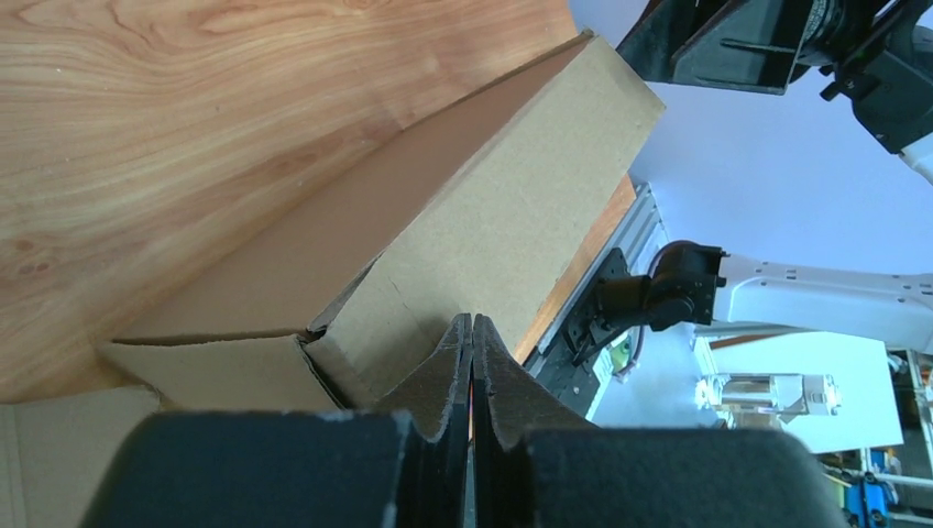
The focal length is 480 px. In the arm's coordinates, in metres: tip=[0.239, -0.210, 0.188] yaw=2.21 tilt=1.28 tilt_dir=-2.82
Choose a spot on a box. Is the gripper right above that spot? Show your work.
Box: at (438, 235)
Going straight down, the gripper lands at: (237, 350)
Gap right in the image ≈ -0.007 m (as if seen from straight overhead; perspective puts the point's pixel right of the landing spot)
Gap up in the image ≈ 0.029 m
Image right, in the arm's axes = (cos(yaw), sin(yaw)) = (cos(2.21), sin(2.21)) = (-0.597, 0.803)
Image up, in the arm's axes = (-sin(yaw), cos(yaw)) = (-0.803, -0.597)
Move = gap right × image right + gap up × image up = -0.007 × (-0.597, 0.803) + 0.029 × (-0.803, -0.597) = (-0.019, -0.023) m
Target = tip + move = (0.239, -0.210) + (-0.019, -0.023) = (0.220, -0.233) m
Distance to move = √((-0.019)² + (-0.023)²) = 0.030 m
Lined up (within 0.02 m)? 0.030 ≥ 0.02, so no
